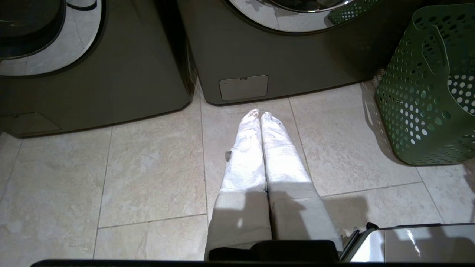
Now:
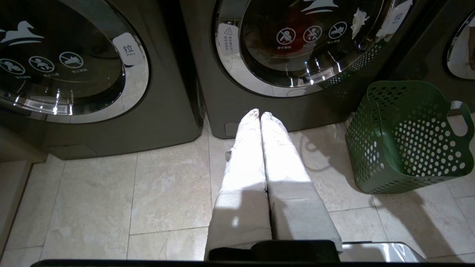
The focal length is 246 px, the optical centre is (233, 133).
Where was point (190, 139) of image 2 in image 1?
[178, 108]
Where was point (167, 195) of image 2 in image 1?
[148, 177]
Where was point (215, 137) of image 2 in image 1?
[209, 103]
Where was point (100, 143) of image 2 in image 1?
[60, 111]
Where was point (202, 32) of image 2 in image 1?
out of view
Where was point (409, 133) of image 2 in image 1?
[463, 84]
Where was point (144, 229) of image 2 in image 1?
[117, 220]
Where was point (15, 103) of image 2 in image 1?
out of view
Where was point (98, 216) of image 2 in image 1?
[59, 206]
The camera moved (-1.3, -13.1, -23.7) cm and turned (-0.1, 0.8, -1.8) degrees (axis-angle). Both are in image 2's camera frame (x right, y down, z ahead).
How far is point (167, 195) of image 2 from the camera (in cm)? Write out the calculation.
Match in image 1: (148, 177)
Lens distortion: small
Corrected for the turn = (148, 177) rotated by (0.1, -0.8, 1.8) degrees = (143, 174)
Parallax in x = 143 - 167 = -24 px
Pixels from centre = 143 - 233 = -90 px
Depth = (focal length × move right - pixels from centre × move ahead) / parallax = (246 × (-1.3) - (-90) × (-23.7)) / (-24) = (-319.8 - 2133) / (-24) = -2452.8 / (-24) = 102.2 cm
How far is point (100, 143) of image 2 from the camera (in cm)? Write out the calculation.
Match in image 1: (60, 111)
Lens distortion: small
Corrected for the turn = (60, 111) rotated by (0.1, -0.8, 1.8) degrees = (56, 105)
Parallax in x = 56 - 100 = -44 px
Pixels from centre = 56 - 233 = -177 px
Depth = (focal length × move right - pixels from centre × move ahead) / parallax = (246 × (-1.3) - (-177) × (-23.7)) / (-44) = (-319.8 - 4194.9) / (-44) = -4514.7 / (-44) = 102.6 cm
